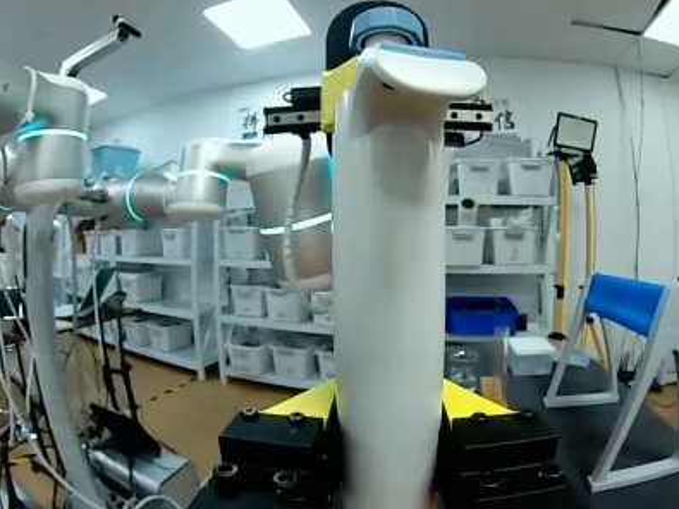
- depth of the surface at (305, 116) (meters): 0.2
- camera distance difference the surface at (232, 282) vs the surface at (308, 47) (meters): 0.6
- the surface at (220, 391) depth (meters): 2.5
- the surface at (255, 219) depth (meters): 3.1
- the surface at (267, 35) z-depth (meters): 2.3
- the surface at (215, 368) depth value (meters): 3.0
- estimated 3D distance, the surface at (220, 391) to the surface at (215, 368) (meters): 0.5
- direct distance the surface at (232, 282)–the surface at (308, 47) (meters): 2.1
